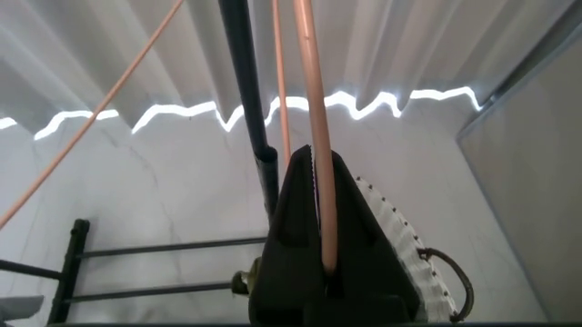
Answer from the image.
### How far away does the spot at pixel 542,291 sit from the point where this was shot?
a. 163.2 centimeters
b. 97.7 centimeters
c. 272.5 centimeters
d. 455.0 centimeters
b. 97.7 centimeters

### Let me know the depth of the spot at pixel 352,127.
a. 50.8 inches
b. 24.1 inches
a. 50.8 inches

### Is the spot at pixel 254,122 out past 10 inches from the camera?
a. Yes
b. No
a. Yes

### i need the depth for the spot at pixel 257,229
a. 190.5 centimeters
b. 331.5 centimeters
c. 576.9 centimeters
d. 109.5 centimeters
d. 109.5 centimeters

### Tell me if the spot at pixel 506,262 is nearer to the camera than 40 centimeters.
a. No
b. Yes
a. No

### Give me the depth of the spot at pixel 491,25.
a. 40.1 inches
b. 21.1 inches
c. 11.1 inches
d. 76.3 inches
a. 40.1 inches

